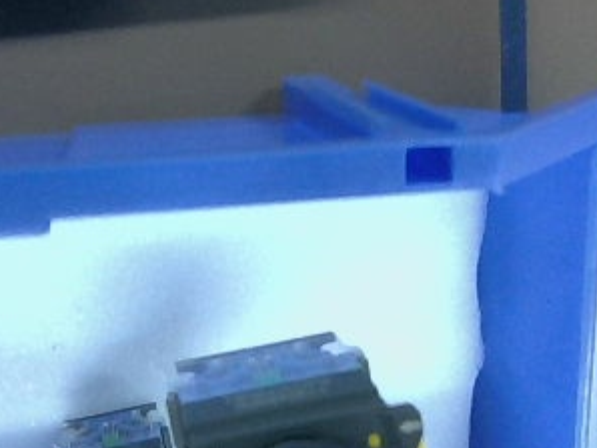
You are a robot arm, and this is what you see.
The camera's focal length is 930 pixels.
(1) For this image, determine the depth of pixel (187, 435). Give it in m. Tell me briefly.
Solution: The distance between the lens and pixel (187, 435) is 0.159m.
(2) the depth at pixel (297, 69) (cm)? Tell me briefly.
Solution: The range from the camera to pixel (297, 69) is 32.5cm.
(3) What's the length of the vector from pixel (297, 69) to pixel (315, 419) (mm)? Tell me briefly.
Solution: From pixel (297, 69) to pixel (315, 419) it is 188mm.
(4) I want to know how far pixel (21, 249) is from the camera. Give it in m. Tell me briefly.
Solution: The distance between the lens and pixel (21, 249) is 0.293m.
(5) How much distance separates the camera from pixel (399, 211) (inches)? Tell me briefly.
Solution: Pixel (399, 211) lies at roughly 12.4in from the camera.
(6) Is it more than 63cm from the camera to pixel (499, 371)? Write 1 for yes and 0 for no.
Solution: 0
